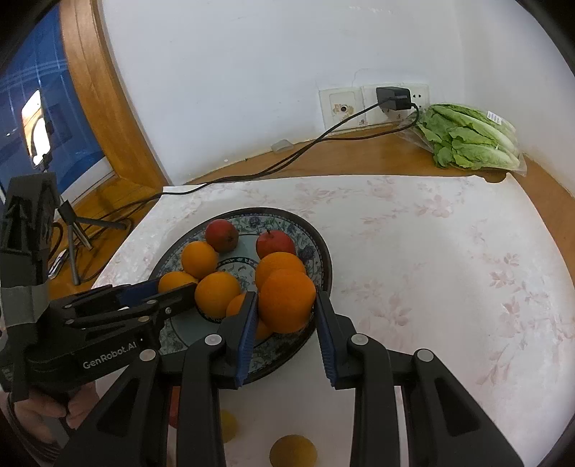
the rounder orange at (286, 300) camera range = 10 centimetres
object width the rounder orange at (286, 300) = 3 centimetres
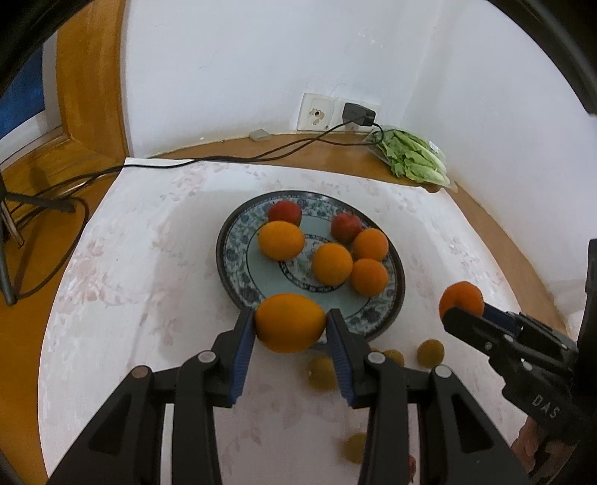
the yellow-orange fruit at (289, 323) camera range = 10 centimetres
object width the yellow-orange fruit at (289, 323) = 4 centimetres
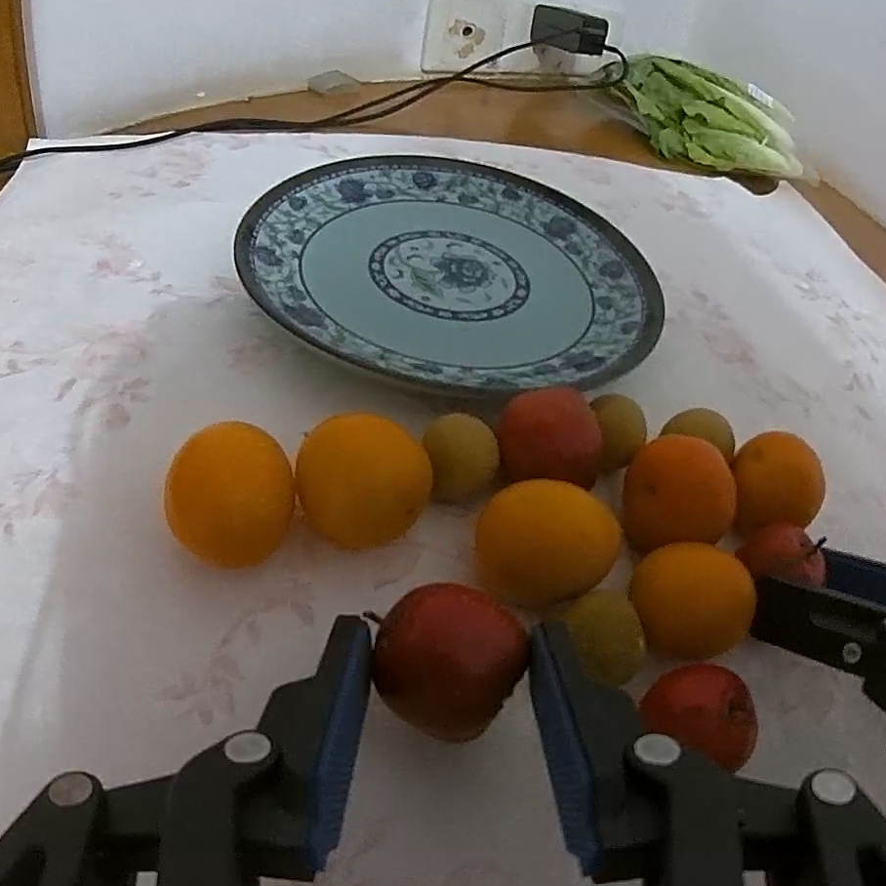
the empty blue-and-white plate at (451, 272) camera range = 24 centimetres
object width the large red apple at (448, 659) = 3 centimetres
